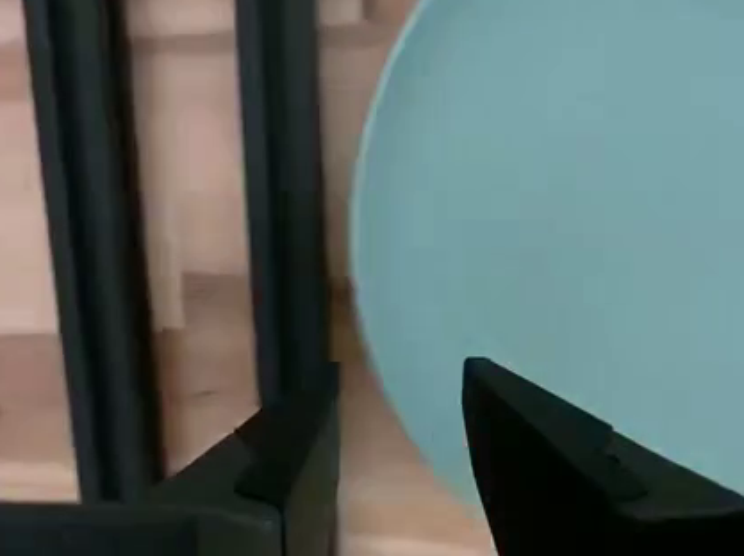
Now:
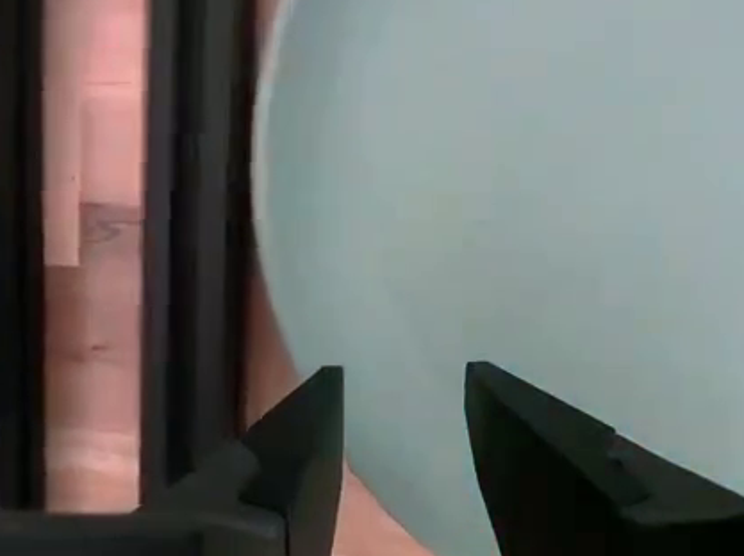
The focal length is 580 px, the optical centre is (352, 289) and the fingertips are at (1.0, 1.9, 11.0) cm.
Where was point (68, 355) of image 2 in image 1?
[181, 400]
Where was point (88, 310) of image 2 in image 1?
[195, 363]
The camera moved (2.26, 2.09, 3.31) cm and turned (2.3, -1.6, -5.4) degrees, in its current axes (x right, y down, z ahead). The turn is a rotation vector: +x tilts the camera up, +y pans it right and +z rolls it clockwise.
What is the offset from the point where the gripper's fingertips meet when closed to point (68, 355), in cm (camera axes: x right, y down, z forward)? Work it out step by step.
Match in image 1: (181, 400)
Lens distortion: small
Corrected for the turn = (181, 400) rotated by (-2.3, 1.6, 5.4) degrees = (186, 407)
Disparity in x = 186 - 68 = 118 px
Pixels from centre = 186 - 352 = -166 px
Depth = (focal length · move right - pixels from centre · move ahead) / disparity = (580 · 2.26 - (-166) · 3.31) / 118 = (1310.8 - (-549.46)) / 118 = 1860.26 / 118 = 15.8 cm
Right of the camera = (x - centre x) · depth / focal length = (68 - 352) · 15.8 / 580 = -7.7 cm
Down from the camera = (y - centre y) · depth / focal length = (355 - 289) · 15.8 / 580 = 1.8 cm
From the fingertips = (right, down, depth) - fingertips = (-7.7, 1.8, 15.8) - (1.0, 1.9, 11.0) = (-8.7, -0.1, 4.8) cm
Would the fingertips close on that exact spot? no
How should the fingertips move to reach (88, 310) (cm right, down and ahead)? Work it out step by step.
Match in image 1: (195, 363)
Lens distortion: small
Corrected for the turn = (195, 363) rotated by (-2.3, 1.6, 5.4) degrees = (204, 372)
Disparity in x = 204 - 88 = 116 px
Pixels from centre = 204 - 352 = -148 px
Depth = (focal length · move right - pixels from centre · move ahead) / disparity = (580 · 2.26 - (-148) · 3.31) / 116 = (1310.8 - (-489.88)) / 116 = 1800.68 / 116 = 15.5 cm
Right of the camera = (x - centre x) · depth / focal length = (88 - 352) · 15.5 / 580 = -7.1 cm
Down from the camera = (y - centre y) · depth / focal length = (310 - 289) · 15.5 / 580 = 0.6 cm
From the fingertips = (right, down, depth) - fingertips = (-7.1, 0.6, 15.5) - (1.0, 1.9, 11.0) = (-8.1, -1.3, 4.5) cm
Would the fingertips close on that exact spot? no
